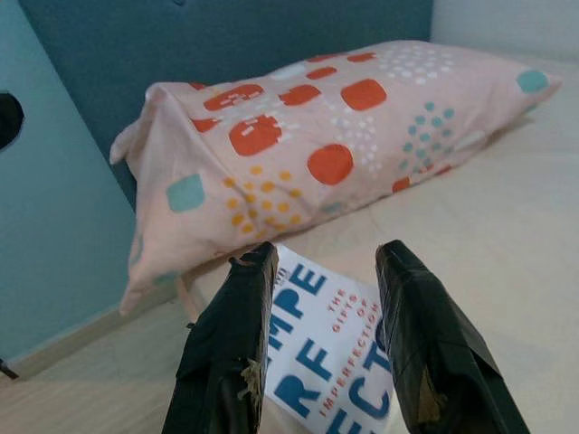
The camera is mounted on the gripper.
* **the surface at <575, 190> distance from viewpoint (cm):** 47.2
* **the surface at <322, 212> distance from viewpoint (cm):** 49.6
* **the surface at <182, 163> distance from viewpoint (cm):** 47.9
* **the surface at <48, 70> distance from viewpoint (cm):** 64.0
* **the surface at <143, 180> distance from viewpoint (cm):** 51.0
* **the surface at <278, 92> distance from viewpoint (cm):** 54.4
